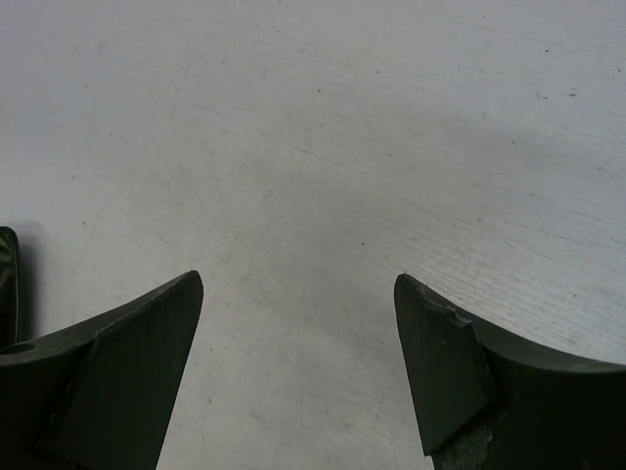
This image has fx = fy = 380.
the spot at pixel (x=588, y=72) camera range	238 millimeters
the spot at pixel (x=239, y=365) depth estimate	266 millimeters
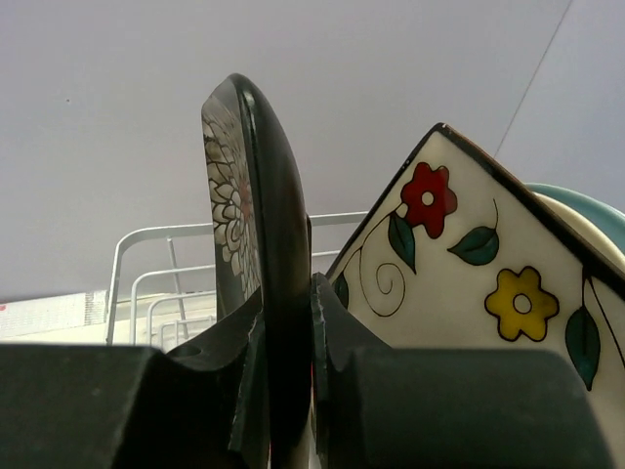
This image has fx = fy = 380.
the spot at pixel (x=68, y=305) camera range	371 millimeters
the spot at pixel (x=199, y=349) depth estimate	76 millimeters
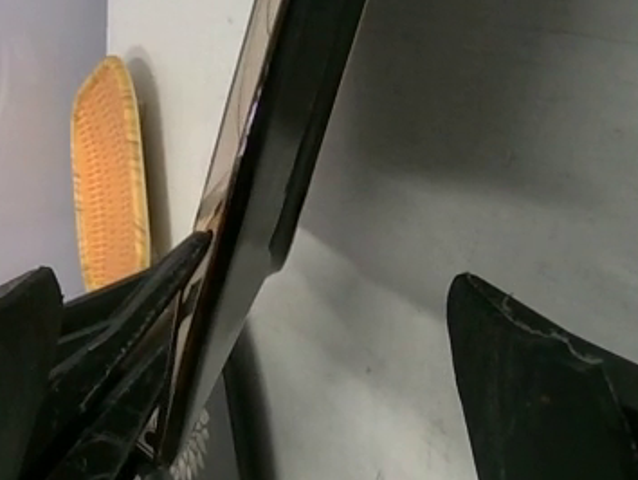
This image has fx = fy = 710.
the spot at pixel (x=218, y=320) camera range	179 millimeters
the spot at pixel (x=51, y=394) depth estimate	209 millimeters
